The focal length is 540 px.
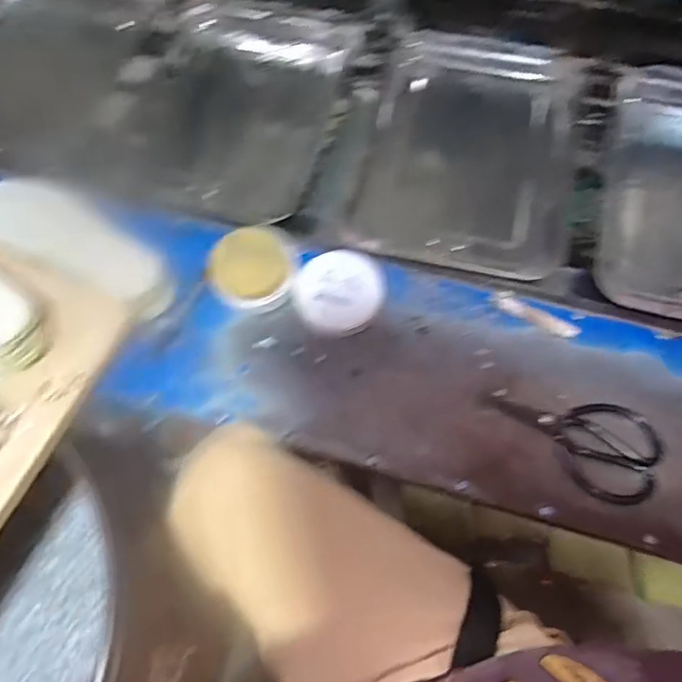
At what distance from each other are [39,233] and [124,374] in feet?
0.69

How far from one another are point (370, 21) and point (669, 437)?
682 millimetres

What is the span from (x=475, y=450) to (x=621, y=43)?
3.035ft

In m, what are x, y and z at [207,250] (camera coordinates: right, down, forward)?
(-0.160, -0.109, 0.650)

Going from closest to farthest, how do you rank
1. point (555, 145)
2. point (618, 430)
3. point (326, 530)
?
1. point (326, 530)
2. point (618, 430)
3. point (555, 145)

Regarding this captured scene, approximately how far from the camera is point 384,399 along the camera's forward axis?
630 millimetres

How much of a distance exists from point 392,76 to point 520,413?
49.9 centimetres

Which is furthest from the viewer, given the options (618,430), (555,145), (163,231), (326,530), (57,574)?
(57,574)

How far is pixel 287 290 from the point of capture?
64.5 centimetres

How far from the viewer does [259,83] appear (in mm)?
822

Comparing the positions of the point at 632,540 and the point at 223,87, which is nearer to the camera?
the point at 632,540

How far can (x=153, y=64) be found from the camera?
0.81 m

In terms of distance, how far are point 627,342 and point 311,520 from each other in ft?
1.41

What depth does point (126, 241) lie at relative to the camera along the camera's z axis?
25.77 inches

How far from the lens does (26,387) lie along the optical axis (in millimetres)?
580

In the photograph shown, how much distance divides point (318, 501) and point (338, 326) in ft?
0.70

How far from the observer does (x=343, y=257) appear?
64.8cm

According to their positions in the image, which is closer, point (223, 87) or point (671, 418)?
point (671, 418)

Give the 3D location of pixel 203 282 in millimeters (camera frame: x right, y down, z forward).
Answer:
(-164, -69, 645)

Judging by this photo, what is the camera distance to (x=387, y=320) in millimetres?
647

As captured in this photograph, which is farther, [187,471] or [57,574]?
[57,574]

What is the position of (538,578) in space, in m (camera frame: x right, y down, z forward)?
(0.367, 0.440, 1.004)

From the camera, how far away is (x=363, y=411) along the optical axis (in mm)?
626
